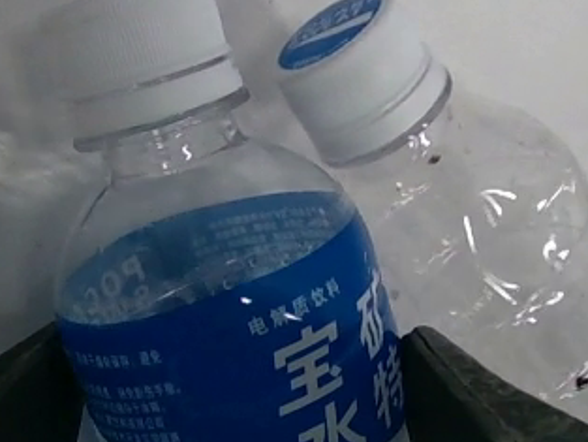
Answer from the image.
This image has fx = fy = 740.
Of pixel (299, 134) and pixel (87, 102), which has the smaller depth?
Answer: Pretty sure it's pixel (87, 102).
Of pixel (376, 382) and pixel (459, 198), which has the smaller depth?
Answer: Pretty sure it's pixel (376, 382).
Of pixel (423, 15) and pixel (534, 277), which has the smaller depth?
Answer: Pretty sure it's pixel (423, 15).
Depth estimate for pixel (102, 149), please. (in meters)
Answer: Roughly 0.125m from the viewpoint.
What's the as-the-crow-flies distance from pixel (423, 15) to pixel (87, 102) in meters?
Answer: It comes to 0.126m.
